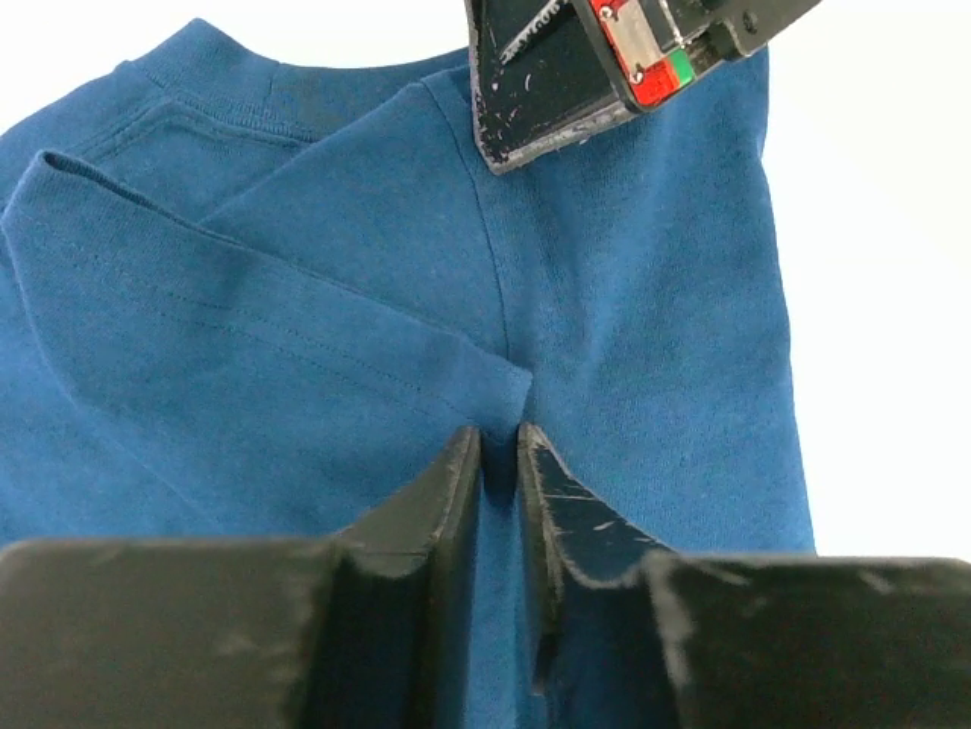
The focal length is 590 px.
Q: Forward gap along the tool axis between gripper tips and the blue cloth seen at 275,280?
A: About 1.9 in along the axis.
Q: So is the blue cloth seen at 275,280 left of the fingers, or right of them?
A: My answer: left.
